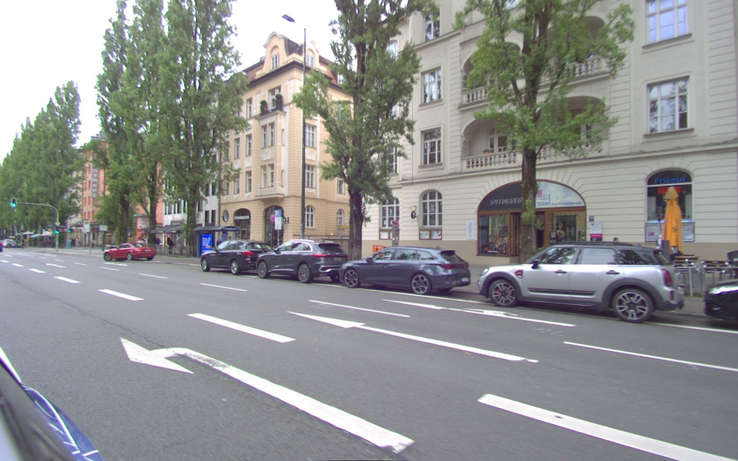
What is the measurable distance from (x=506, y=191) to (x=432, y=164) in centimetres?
508

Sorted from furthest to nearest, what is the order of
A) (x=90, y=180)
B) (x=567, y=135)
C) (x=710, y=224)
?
(x=90, y=180) > (x=710, y=224) > (x=567, y=135)

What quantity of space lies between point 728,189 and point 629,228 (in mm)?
3660

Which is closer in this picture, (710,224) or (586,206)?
(710,224)

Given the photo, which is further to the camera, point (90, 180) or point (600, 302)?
point (90, 180)

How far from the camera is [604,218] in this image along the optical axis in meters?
18.4

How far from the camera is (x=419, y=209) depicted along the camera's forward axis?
25.4m

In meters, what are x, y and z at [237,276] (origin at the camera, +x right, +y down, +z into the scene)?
(-5.74, 2.09, 17.51)

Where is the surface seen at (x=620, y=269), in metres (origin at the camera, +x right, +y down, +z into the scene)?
(5.26, 0.80, 7.82)

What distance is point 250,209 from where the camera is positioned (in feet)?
135

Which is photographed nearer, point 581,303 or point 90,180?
point 581,303

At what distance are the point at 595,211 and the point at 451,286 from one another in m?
11.9

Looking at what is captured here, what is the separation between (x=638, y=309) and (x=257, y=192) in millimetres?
35755

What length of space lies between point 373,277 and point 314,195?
1054 inches

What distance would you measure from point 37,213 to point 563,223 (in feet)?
309

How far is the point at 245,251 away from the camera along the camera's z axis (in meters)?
17.6

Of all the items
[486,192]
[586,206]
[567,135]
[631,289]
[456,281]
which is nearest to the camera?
[631,289]

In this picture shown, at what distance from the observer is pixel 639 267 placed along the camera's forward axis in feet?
25.0

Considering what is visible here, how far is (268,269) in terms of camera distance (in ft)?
52.4

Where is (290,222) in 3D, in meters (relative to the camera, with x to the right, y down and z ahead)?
(-6.96, -0.61, 36.49)

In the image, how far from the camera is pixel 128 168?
121ft

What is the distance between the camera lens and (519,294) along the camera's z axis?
9.21m

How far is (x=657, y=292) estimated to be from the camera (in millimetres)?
7371
